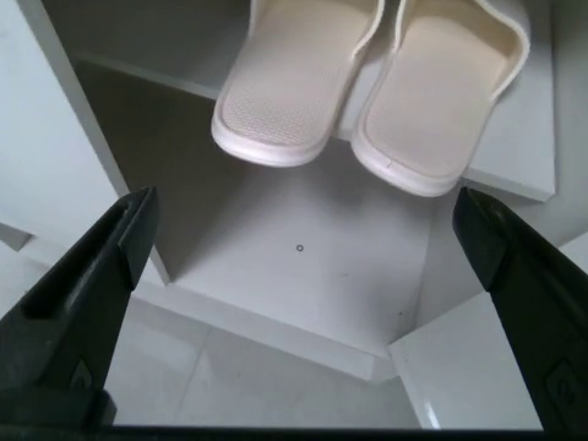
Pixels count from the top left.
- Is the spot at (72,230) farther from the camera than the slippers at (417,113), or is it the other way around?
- The spot at (72,230)
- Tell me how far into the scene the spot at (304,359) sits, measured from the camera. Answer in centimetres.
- 58.8 centimetres
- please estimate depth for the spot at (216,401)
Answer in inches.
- 21.6 inches
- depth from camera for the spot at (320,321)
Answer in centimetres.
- 45.9 centimetres
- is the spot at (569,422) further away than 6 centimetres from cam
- Yes
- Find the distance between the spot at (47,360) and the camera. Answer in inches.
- 2.7 inches
